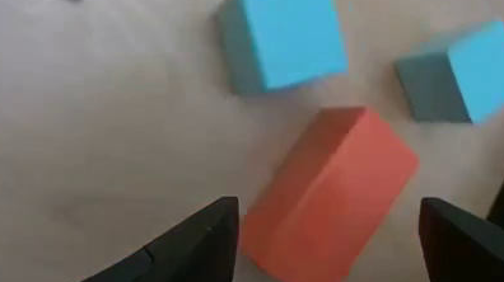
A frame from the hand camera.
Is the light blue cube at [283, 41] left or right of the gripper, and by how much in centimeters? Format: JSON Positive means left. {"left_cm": 1.3}
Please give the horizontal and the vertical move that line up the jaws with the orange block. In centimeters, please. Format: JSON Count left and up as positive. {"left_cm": 0.3, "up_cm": -1.0}
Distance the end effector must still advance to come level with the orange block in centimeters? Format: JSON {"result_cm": 1.4}
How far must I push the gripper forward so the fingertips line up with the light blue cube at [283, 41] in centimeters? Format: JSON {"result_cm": 2.3}
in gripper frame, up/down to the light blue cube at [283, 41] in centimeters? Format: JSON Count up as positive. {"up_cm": 4.1}
